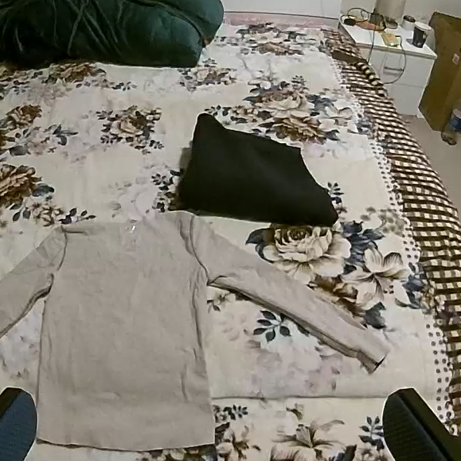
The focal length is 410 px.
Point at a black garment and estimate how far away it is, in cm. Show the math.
Position in the image: (240, 175)
Opposite edges: (189, 159), (330, 198)
Size in the image = √((330 - 189)² + (198 - 159)²) = 146 px
Real size ≈ 34.8 cm
Distance from the camera = focal length · real size / size in the image = 410 · 34.8 / 146 = 97.7 cm
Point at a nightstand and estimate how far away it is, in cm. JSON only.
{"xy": [404, 66], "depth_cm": 176.9}
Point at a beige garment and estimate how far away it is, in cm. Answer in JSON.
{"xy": [120, 381], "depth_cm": 75.9}
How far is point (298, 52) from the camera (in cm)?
150.0
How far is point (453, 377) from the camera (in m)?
0.76
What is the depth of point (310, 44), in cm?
156.1
